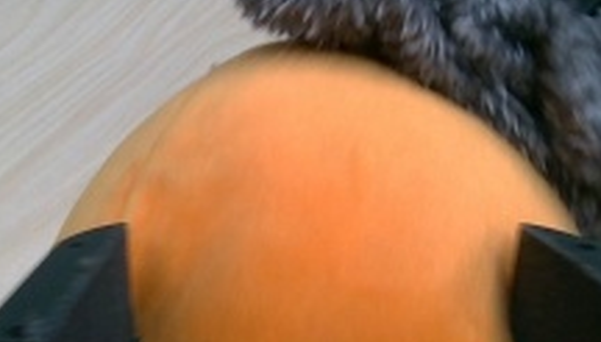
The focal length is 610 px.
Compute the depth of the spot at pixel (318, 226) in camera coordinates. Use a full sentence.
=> The photo places the spot at pixel (318, 226) at a depth of 0.090 m.
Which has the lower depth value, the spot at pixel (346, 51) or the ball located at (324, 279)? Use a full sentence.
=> Of the ball located at (324, 279) and the spot at pixel (346, 51), the one nearer the lens is the ball located at (324, 279).
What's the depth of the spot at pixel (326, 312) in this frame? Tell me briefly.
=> The spot at pixel (326, 312) sits 0.086 m from the camera.
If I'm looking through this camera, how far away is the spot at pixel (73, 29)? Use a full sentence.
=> Looking through the camera, the spot at pixel (73, 29) is about 0.313 m away.
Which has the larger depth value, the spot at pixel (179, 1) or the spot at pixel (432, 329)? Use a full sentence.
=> Of the two, the spot at pixel (179, 1) and the spot at pixel (432, 329), the farther is the spot at pixel (179, 1).
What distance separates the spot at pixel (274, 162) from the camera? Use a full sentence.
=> The spot at pixel (274, 162) has a depth from the camera of 0.094 m.
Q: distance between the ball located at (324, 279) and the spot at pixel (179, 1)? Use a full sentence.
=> The vector from the ball located at (324, 279) to the spot at pixel (179, 1) has a length of 0.287 m.
